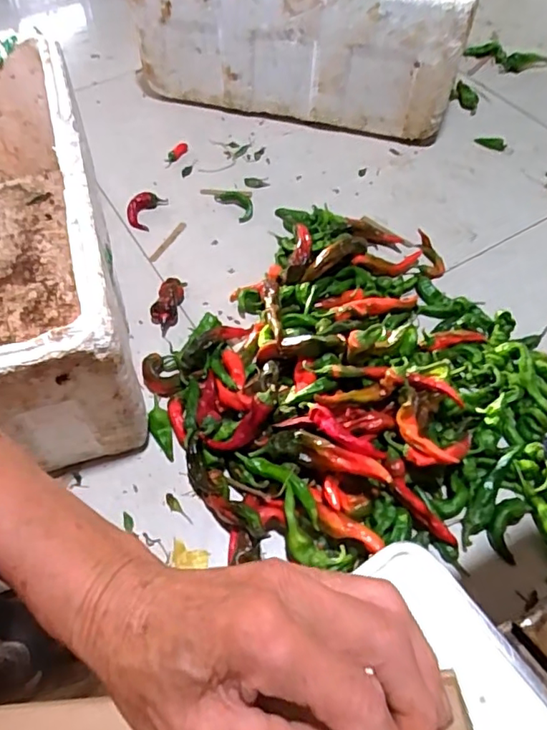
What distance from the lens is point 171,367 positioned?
0.753 meters

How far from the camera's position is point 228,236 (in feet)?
2.993

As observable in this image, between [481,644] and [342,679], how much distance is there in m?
0.383

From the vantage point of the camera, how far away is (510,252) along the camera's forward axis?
93.7cm

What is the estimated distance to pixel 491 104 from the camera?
120.1cm

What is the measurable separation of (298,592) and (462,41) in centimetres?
100.9

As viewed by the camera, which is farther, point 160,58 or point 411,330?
point 160,58

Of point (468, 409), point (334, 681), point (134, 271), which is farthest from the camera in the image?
point (134, 271)

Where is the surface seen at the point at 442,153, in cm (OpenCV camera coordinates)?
(32.9, -41.5, 107.9)

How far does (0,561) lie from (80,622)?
0.045 meters

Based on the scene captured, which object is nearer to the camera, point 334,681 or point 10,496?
point 334,681

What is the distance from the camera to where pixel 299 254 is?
82.4 centimetres

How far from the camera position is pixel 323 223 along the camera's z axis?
3.001ft

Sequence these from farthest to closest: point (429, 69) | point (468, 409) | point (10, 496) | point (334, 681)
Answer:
point (429, 69) > point (468, 409) > point (10, 496) > point (334, 681)

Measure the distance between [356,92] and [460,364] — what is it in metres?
0.568

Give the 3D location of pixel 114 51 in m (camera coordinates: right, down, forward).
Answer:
(-0.350, -0.691, 1.151)

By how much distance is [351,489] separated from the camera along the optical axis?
2.144 feet

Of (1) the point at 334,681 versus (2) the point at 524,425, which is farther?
(2) the point at 524,425

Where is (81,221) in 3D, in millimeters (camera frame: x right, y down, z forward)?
(-209, -157, 575)

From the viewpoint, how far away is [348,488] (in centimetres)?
65.4

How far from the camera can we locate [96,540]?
0.253 metres

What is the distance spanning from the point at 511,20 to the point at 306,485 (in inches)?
53.77

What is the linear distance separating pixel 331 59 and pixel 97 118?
50.5 cm
